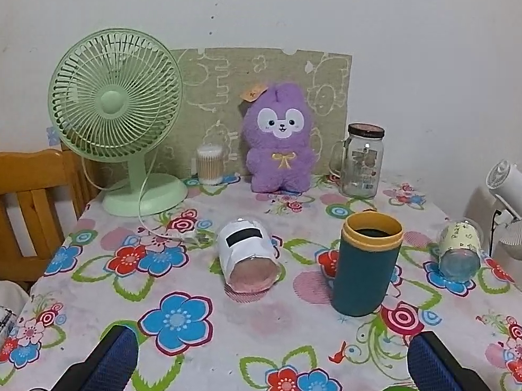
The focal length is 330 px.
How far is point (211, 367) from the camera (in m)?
0.294
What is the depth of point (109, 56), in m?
0.381
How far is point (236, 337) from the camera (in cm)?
32.9
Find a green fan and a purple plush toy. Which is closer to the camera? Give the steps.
Green fan: pixel (115, 89), depth ≈ 39.9 cm
Purple plush toy: pixel (277, 123), depth ≈ 60.3 cm
Compare the depths: 39.9 < 60.3
Closer: green fan
